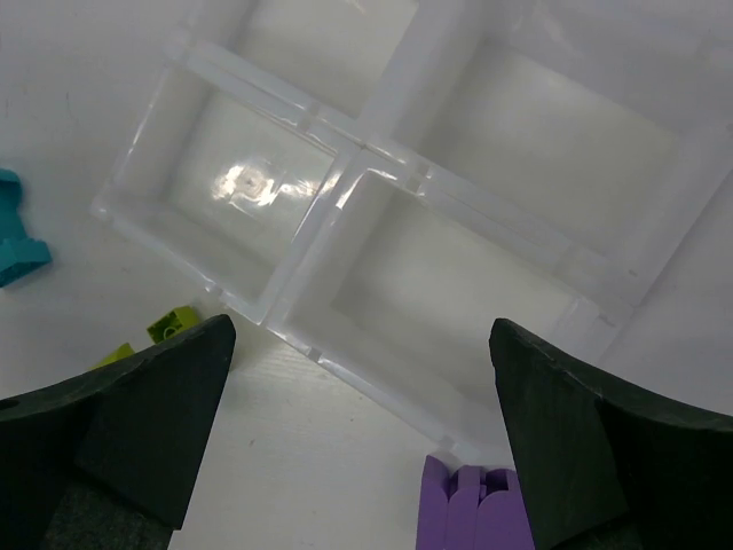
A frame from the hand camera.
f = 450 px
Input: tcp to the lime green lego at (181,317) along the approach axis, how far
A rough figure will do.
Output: 0.10 m in the pointing direction.
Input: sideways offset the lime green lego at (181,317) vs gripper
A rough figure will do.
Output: 0.14 m left, roughly.
